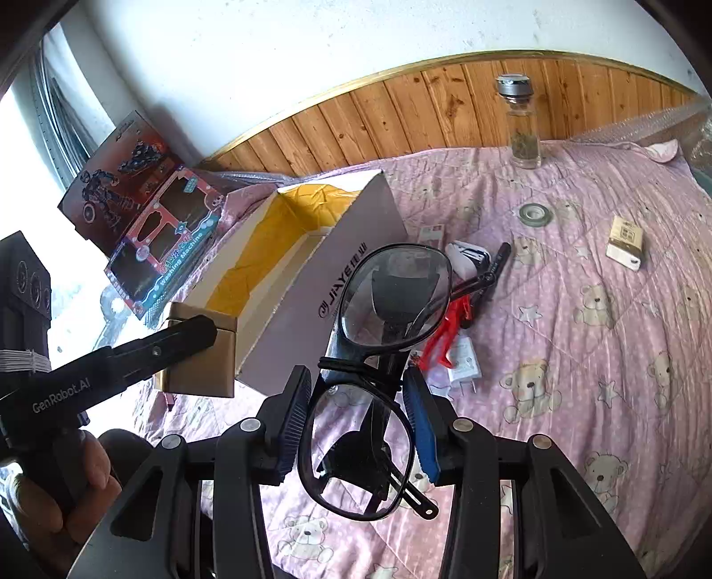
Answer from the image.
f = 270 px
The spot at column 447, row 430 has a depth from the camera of 7.6 cm.
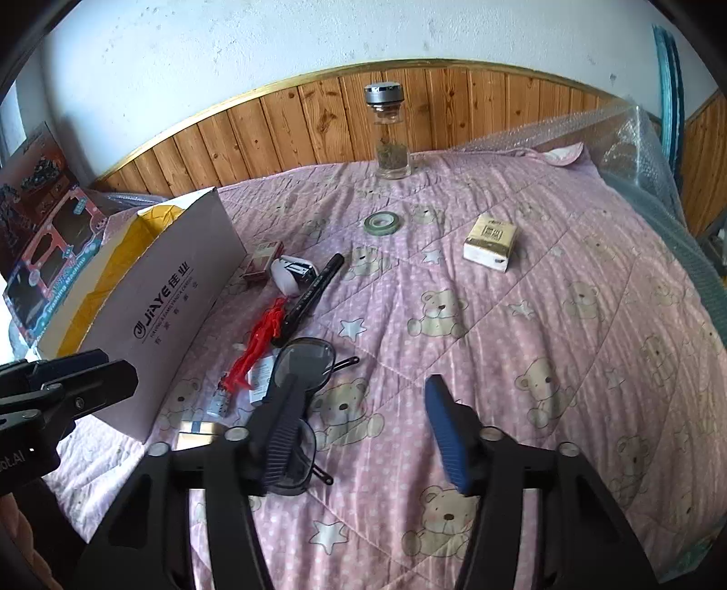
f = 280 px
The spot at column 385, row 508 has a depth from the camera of 16.2 cm.
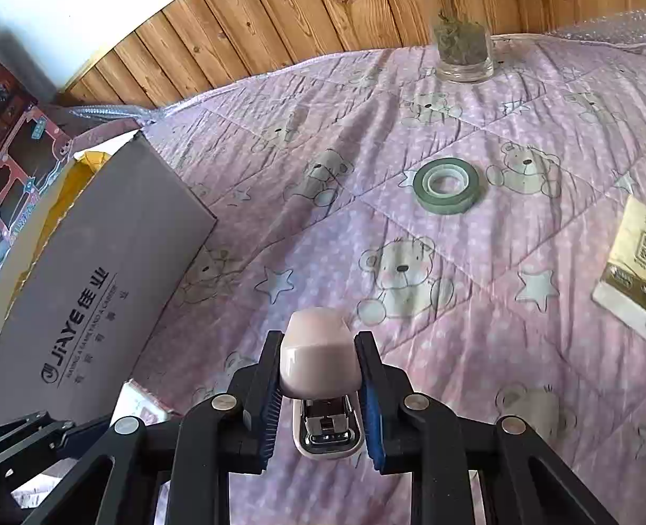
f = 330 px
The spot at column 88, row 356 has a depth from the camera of 20.1 cm.
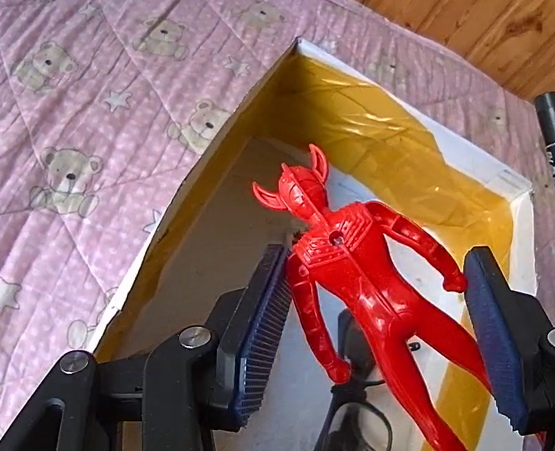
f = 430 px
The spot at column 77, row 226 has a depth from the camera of 29.6 cm.
